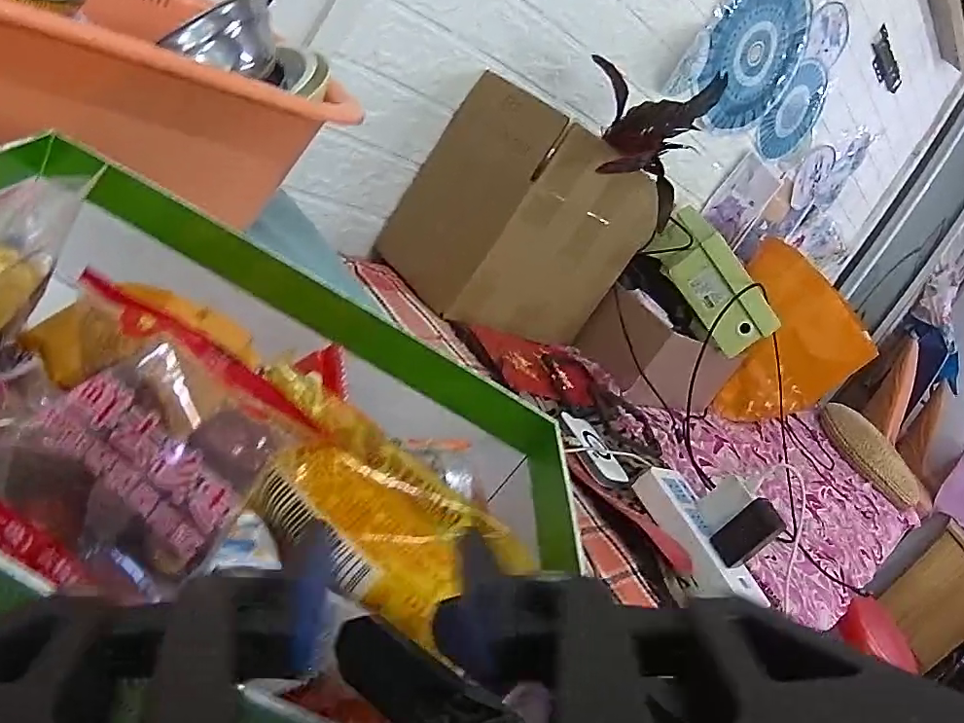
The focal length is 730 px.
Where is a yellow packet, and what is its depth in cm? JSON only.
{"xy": [378, 514], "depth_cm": 20.2}
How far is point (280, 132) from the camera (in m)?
0.39
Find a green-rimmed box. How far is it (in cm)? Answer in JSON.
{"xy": [281, 271], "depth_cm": 31.2}
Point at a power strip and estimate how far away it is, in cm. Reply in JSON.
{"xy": [680, 504], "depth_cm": 67.0}
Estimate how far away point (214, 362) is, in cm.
17.4
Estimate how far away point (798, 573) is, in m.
0.80
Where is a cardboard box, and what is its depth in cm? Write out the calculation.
Pixel: (515, 212)
Edge pixels: (455, 321), (584, 127)
Span in the image = √((584 - 455)² + (321 - 127)²) = 233 px
Real span ≈ 24.4 cm
Distance from the camera = focal length × real span / span in the image = 730 × 24.4 / 233 = 76.4 cm
